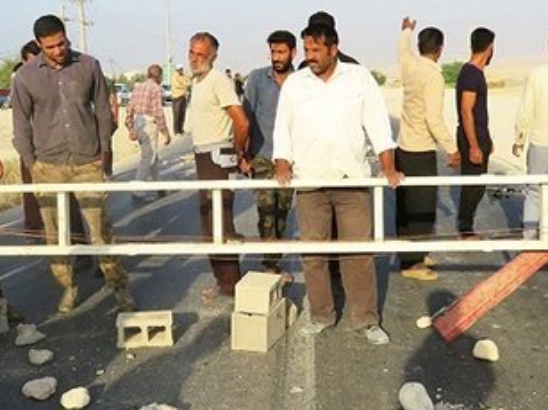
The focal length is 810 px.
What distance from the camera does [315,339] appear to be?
551cm

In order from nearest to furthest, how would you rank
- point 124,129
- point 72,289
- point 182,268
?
point 72,289
point 182,268
point 124,129

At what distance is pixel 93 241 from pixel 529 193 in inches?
150

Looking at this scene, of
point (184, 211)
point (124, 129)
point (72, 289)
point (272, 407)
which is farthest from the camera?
point (124, 129)

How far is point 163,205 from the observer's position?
12017 millimetres

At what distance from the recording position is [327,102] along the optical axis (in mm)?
5454

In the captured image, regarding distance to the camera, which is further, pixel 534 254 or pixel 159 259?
pixel 159 259

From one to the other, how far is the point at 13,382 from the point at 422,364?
2502 millimetres

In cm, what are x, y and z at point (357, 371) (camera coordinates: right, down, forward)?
(51, 101, 493)

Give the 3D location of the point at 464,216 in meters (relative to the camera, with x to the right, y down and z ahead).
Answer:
(1.79, 0.11, 7.70)

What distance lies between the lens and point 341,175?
18.1 ft

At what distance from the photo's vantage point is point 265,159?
7.05 metres

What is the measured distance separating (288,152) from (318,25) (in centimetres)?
88

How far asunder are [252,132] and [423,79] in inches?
60.0

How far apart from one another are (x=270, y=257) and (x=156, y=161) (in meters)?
7.22

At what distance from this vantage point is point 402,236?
24.3 feet

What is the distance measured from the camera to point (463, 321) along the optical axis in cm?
542

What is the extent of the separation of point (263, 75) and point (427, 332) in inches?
105

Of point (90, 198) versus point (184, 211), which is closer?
point (90, 198)

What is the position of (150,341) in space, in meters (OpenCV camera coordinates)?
(-0.83, 0.92, 5.42)

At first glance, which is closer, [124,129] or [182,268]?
[182,268]

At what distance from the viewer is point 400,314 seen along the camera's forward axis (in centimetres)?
615

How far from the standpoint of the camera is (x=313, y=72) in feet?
17.9
